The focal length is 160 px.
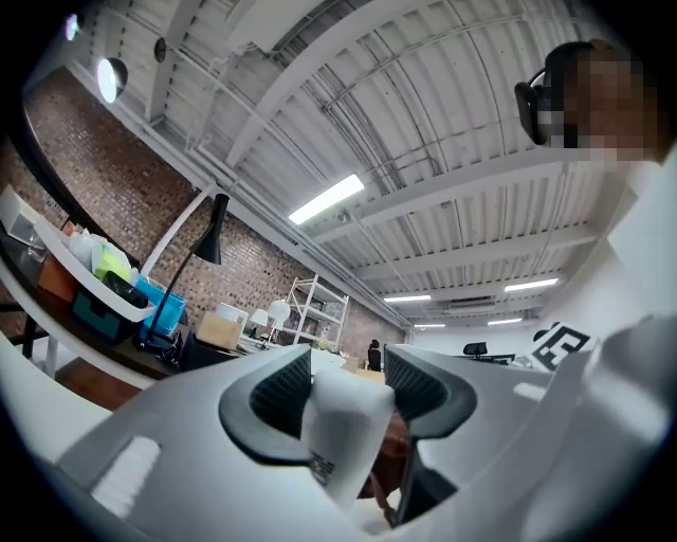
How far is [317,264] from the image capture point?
140.78 inches

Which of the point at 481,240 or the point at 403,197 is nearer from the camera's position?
the point at 403,197

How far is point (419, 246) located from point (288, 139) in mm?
2810

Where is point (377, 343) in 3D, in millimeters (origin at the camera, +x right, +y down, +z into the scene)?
(687, 1534, 3025)

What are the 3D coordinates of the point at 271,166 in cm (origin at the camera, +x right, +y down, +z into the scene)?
(-109.2, -154.0, 209.5)

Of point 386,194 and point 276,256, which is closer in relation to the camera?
point 386,194

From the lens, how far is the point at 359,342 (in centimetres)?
440.6

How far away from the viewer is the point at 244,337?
153.0cm

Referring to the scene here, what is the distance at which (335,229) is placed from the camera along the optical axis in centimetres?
256.5

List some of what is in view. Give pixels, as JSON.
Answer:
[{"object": "white remote control", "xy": [343, 428]}, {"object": "cloth", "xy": [395, 465]}]

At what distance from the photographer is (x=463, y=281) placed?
3562 millimetres

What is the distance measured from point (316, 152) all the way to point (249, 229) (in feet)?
5.434

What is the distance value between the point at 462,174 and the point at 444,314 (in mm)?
4441

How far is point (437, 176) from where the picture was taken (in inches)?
67.13

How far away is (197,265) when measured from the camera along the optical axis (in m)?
1.792

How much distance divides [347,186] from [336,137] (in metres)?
0.729

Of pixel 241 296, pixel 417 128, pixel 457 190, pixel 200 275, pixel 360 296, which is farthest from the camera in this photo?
pixel 360 296

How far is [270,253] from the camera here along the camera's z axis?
2.742 meters
